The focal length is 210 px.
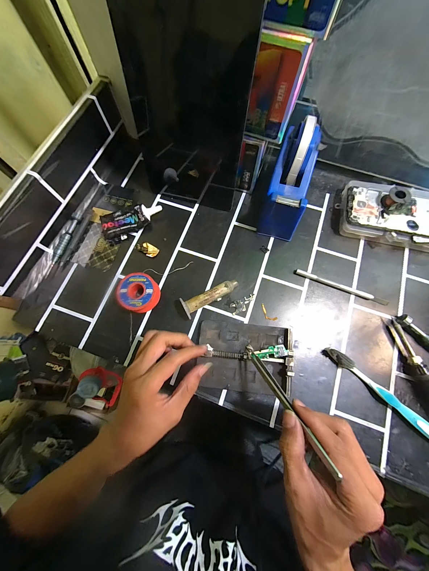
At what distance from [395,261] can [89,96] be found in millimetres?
538

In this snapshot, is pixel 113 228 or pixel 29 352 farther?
pixel 29 352

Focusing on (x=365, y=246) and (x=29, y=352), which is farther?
(x=29, y=352)

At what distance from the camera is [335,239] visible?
348 millimetres

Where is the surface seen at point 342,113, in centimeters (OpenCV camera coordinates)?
(18.7, -25.1, 30.5)

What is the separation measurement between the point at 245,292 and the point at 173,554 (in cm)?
28.7

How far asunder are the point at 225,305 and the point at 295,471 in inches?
7.61

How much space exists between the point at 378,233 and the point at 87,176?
0.477m

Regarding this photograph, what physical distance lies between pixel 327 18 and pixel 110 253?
1.161 ft

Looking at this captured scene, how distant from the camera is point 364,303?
1.031 ft

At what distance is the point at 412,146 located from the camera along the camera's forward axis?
305 millimetres

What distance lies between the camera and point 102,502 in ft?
0.862

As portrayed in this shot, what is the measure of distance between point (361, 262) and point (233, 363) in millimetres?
259

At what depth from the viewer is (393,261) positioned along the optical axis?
13.22 inches

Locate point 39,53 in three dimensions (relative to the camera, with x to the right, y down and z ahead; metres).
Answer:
(-0.472, -0.627, 0.562)

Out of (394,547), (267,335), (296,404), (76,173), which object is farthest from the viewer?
(394,547)

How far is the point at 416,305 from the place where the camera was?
0.316m

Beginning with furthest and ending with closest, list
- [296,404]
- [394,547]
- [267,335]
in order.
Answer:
1. [394,547]
2. [267,335]
3. [296,404]

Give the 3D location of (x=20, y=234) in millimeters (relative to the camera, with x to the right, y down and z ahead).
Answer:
(-262, -69, 281)

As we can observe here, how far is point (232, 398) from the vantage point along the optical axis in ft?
0.917

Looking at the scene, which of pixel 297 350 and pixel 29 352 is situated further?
pixel 29 352

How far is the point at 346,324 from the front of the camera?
30.5 centimetres

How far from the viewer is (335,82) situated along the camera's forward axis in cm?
27.9
